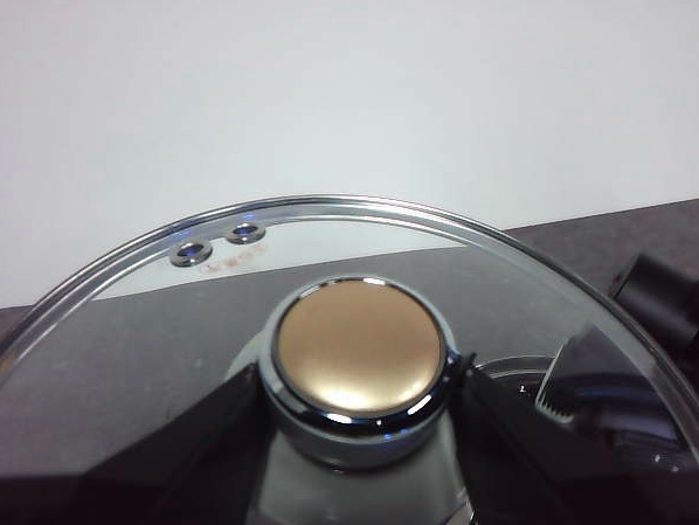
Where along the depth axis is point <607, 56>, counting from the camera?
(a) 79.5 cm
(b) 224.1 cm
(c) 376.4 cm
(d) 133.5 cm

(a) 79.5 cm

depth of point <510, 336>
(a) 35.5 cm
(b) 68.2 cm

(b) 68.2 cm

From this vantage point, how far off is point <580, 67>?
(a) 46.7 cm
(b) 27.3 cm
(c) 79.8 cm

(c) 79.8 cm

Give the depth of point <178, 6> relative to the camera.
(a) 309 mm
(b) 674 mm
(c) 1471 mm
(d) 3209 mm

(b) 674 mm

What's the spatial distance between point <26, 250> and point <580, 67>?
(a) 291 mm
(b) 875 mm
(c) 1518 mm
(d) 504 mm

(b) 875 mm

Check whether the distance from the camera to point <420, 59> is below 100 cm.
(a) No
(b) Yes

(b) Yes

